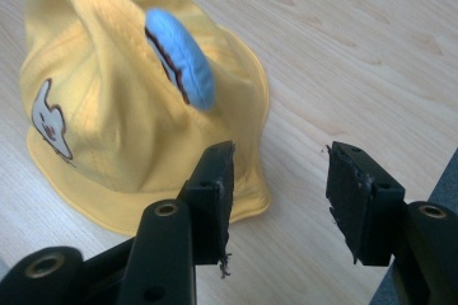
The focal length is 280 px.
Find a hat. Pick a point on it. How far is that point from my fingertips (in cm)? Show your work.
Where the fingertips would meet: at (275, 168), depth ≈ 11.2 cm
Hat: at (144, 84), depth ≈ 13.1 cm
Ahead = object depth − fingertip depth = 13.1 − 11.2 = 1.9 cm
Right of the fingertips ≈ -6.1 cm
Down from the fingertips ≈ -3.9 cm
Distance = √(ahead² + right² + down²) = √(1.9² + (-6.1)² + (-3.9)²) = 7.5 cm
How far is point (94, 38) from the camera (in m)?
0.12
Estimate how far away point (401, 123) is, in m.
0.27
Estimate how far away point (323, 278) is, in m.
0.21
